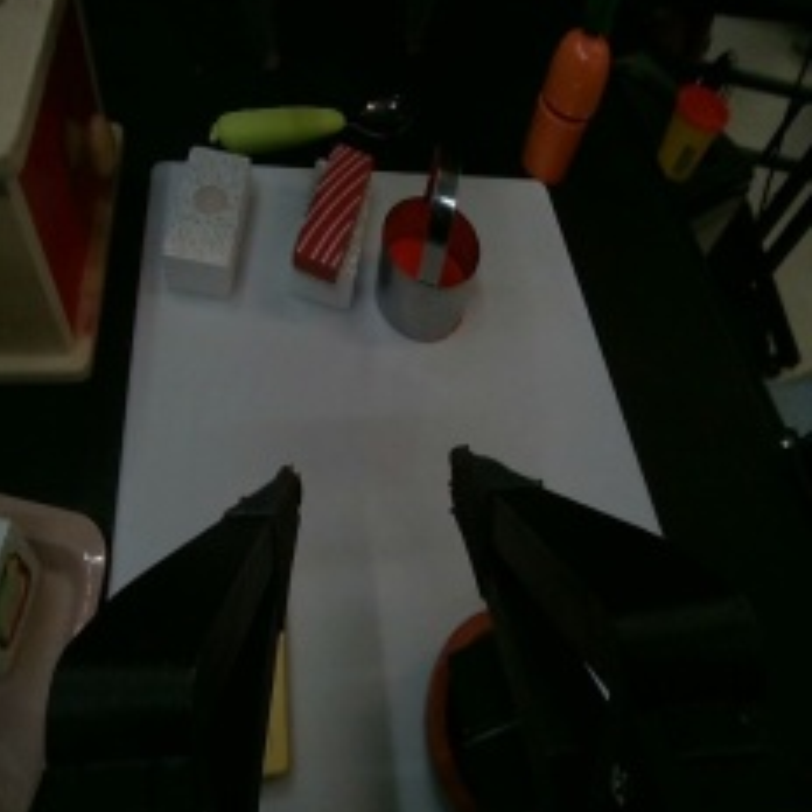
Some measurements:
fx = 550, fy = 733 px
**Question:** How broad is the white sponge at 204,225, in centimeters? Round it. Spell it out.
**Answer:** Four centimetres.

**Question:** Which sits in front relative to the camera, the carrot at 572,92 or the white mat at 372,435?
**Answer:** The white mat.

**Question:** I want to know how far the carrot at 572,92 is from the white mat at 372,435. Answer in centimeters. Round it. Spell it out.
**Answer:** Twenty-three centimetres.

